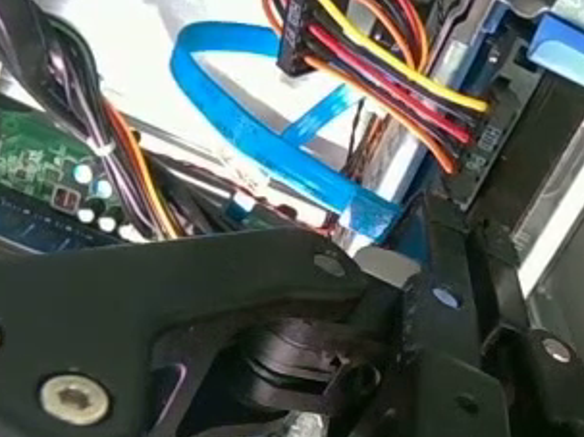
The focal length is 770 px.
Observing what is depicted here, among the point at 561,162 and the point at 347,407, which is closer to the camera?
the point at 347,407

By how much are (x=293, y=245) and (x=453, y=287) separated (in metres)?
0.028

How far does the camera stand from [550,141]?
16.5 cm

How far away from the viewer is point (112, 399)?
0.076m

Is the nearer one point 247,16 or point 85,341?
point 85,341

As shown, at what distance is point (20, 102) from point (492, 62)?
0.240 meters

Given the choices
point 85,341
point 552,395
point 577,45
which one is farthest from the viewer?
point 577,45

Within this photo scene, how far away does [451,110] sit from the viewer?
16.2cm

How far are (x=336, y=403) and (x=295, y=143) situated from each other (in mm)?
156

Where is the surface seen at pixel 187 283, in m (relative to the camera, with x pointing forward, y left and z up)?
(0.097, 0.013, -0.008)

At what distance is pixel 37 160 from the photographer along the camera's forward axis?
0.340m

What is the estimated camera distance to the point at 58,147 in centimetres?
33.7

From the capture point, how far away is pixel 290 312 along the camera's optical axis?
0.107 m

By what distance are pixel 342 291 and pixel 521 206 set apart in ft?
0.251

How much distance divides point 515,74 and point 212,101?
0.228 feet

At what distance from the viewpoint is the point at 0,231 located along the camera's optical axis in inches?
12.87

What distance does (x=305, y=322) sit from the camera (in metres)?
0.111

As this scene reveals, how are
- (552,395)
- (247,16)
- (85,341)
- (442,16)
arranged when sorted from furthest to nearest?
1. (247,16)
2. (442,16)
3. (552,395)
4. (85,341)

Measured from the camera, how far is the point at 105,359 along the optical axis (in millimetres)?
80

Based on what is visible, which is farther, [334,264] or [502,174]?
[502,174]

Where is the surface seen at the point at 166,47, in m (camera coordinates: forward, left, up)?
(0.331, 0.050, 0.069)

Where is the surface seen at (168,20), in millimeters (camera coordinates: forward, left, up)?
(327, 48, 79)
